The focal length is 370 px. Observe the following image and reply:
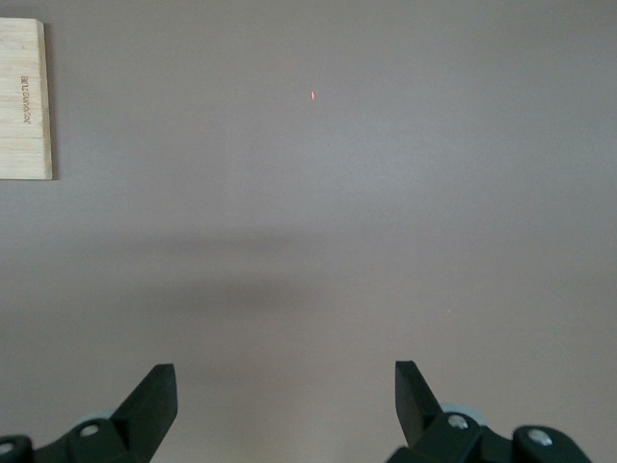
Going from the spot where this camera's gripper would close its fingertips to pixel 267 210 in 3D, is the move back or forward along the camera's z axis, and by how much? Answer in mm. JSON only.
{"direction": "forward", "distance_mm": 427}

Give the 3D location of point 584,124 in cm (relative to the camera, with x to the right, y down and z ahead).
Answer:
(42.4, -16.7, 57.2)

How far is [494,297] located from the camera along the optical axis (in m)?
0.605

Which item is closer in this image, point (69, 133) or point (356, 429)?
point (69, 133)

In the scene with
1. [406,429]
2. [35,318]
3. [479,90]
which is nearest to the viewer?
[406,429]

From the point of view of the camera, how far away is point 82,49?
1.846 ft

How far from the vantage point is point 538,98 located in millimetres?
567

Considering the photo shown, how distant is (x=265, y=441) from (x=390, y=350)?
0.267m

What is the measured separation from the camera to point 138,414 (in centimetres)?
11.7

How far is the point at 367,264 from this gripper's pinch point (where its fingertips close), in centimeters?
44.8

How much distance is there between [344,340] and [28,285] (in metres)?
0.528

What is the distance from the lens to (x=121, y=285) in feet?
1.990

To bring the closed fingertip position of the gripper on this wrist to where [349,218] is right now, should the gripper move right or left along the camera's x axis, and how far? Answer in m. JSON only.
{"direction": "right", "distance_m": 0.072}

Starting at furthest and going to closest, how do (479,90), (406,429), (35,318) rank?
(35,318), (479,90), (406,429)

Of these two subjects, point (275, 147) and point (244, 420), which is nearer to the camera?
point (275, 147)

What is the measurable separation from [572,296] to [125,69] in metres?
0.795

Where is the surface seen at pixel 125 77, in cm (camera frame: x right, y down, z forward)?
(-28.4, -23.8, 56.7)

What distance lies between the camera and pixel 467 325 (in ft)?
2.005

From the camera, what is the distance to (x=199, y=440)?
63.7 cm

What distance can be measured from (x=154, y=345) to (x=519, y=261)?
0.613m

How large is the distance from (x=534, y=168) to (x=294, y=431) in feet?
1.916

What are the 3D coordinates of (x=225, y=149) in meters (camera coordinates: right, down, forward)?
(-0.133, -0.130, 0.579)

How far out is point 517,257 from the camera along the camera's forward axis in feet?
1.959

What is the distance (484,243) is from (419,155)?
6.91 inches

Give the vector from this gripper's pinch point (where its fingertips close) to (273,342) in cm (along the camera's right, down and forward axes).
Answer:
(-5.1, 12.2, 45.3)

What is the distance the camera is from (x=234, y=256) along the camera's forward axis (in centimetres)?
60.0

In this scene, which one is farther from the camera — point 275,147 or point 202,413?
point 202,413
